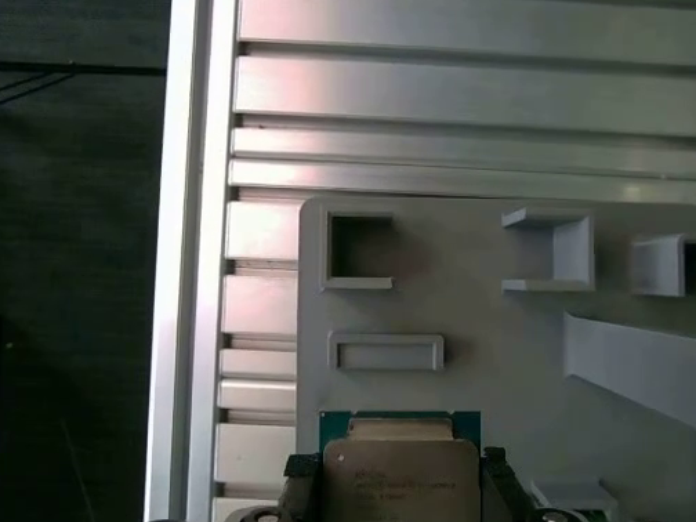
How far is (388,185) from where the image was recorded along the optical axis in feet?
0.97

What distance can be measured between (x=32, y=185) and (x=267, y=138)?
3.526 feet

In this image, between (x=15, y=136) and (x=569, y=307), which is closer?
(x=569, y=307)

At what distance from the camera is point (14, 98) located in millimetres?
1093

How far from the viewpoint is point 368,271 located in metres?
0.29

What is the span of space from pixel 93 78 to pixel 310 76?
3.489ft

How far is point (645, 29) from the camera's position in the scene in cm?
29.6

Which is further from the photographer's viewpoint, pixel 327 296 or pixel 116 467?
pixel 116 467

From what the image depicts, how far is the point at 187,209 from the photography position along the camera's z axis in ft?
0.98

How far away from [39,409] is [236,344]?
1055 mm

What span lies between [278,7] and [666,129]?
22.4 centimetres

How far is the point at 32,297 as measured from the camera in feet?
3.80

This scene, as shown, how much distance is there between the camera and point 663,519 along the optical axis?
28.5 cm

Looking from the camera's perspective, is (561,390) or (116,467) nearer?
(561,390)

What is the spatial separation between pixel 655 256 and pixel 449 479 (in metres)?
0.18

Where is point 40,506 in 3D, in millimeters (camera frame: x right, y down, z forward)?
(-632, 505, 1139)

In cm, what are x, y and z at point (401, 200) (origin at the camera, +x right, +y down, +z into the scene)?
(2.8, -3.2, 29.0)

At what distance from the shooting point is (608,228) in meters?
0.29

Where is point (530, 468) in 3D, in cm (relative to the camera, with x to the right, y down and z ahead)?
(9.7, 11.0, 28.5)

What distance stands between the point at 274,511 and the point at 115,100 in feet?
4.04

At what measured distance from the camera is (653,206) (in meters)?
0.29
